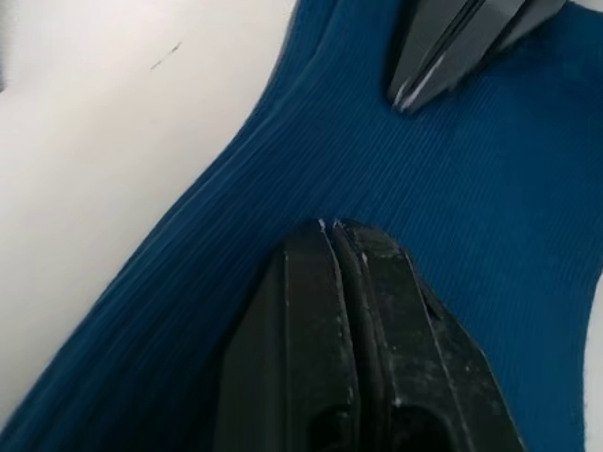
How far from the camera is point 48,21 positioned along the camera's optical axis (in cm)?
12.2

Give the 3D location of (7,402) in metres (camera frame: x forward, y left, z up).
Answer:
(0.083, 0.046, -0.027)

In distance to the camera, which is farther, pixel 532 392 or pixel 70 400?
pixel 532 392

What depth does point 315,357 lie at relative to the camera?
61 mm

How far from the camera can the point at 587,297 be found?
11.7 cm

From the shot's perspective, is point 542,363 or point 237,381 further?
point 542,363

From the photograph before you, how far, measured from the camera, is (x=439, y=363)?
0.064 metres

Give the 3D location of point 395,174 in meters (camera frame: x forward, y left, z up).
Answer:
(0.112, -0.019, 0.011)

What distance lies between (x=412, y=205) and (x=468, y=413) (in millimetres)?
56

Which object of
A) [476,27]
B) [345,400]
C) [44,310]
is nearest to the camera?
[345,400]

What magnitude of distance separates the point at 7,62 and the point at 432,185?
96 millimetres

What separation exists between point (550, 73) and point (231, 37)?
8.3 centimetres

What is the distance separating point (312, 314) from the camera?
0.067m

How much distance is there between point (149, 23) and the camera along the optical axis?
0.129m

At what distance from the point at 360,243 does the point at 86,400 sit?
4.5 cm

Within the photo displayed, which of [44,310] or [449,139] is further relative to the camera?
[449,139]

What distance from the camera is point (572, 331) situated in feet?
0.365

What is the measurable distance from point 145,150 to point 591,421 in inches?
4.02

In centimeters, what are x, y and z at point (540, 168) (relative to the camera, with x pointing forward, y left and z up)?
(12.7, -5.6, 1.3)

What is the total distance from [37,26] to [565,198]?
0.129 metres

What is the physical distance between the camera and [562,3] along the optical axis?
122 millimetres

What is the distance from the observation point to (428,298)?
72 mm

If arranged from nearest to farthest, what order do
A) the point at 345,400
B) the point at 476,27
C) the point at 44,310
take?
the point at 345,400, the point at 44,310, the point at 476,27
